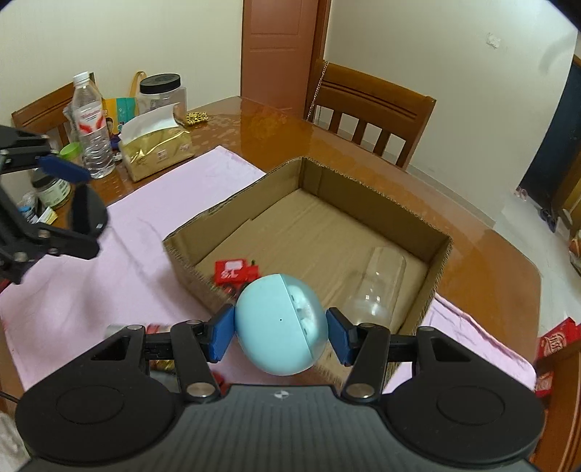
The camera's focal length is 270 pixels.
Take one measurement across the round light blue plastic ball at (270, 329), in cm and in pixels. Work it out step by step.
Actual size: about 4.3 cm
Edge pixels: (240, 345), (320, 305)
Size in pixels = sqrt((320 - 240)^2 + (345 - 305)^2) = 89 px
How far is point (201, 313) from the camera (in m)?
0.30
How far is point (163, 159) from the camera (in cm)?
45.2
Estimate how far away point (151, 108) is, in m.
0.46
